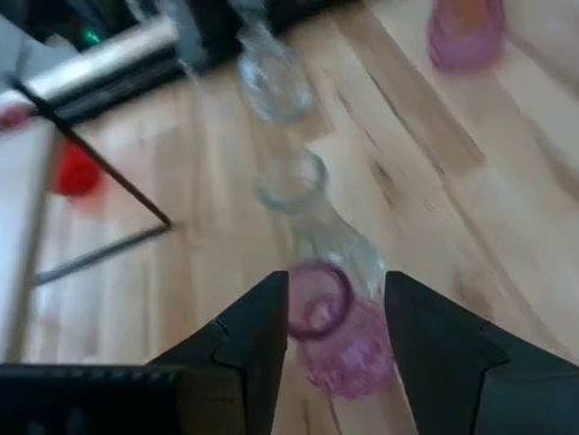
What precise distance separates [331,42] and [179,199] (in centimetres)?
25.5

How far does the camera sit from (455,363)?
0.07 meters

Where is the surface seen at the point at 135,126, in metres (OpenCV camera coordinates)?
(-0.192, -0.114, 0.497)

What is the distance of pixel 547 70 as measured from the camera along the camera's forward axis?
13.27 inches

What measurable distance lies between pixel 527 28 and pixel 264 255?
33.8cm

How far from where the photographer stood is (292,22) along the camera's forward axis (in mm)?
495

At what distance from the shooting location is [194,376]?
1.52 inches

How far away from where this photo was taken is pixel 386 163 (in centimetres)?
33.9

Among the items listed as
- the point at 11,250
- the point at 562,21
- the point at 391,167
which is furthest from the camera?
the point at 562,21

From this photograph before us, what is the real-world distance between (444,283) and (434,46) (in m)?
0.23

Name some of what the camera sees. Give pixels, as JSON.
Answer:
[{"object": "clear glass bottle", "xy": [304, 199]}]

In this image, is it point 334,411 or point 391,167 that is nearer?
point 334,411

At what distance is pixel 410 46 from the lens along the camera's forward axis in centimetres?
41.2

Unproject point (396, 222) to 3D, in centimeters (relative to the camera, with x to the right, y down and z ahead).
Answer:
(8.4, 0.4, 30.5)

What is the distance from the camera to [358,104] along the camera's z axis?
39.0 centimetres

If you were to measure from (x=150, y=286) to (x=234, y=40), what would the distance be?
32.0 cm

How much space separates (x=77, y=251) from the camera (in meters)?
0.41

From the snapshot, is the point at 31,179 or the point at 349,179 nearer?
the point at 31,179
